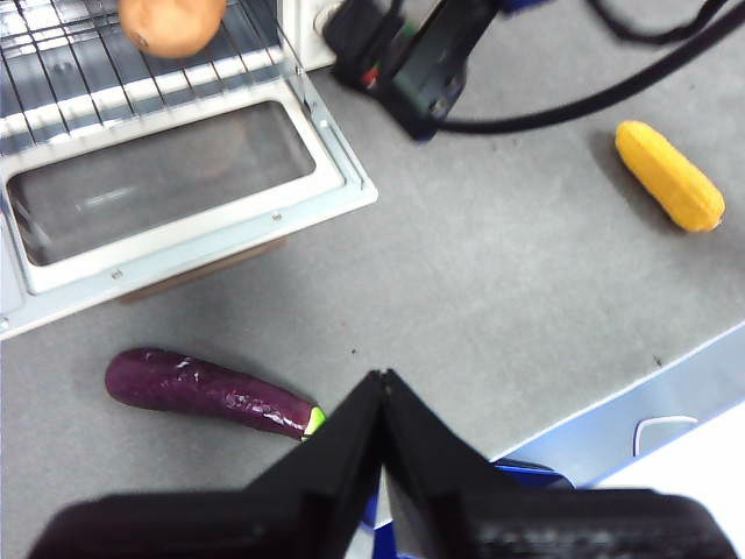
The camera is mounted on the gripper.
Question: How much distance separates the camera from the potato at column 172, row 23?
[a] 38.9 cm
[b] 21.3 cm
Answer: [a]

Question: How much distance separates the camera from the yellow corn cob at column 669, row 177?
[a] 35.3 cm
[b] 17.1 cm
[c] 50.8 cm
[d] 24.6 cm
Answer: [c]

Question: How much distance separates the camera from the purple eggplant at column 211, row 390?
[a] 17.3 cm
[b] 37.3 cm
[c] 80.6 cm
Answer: [b]

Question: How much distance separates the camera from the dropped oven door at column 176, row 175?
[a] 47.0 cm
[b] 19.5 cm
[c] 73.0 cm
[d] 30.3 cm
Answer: [a]

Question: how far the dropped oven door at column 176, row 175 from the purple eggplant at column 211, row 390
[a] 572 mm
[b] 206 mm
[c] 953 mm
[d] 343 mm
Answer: [b]

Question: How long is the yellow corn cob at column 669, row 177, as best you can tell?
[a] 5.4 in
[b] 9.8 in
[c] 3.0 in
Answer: [a]

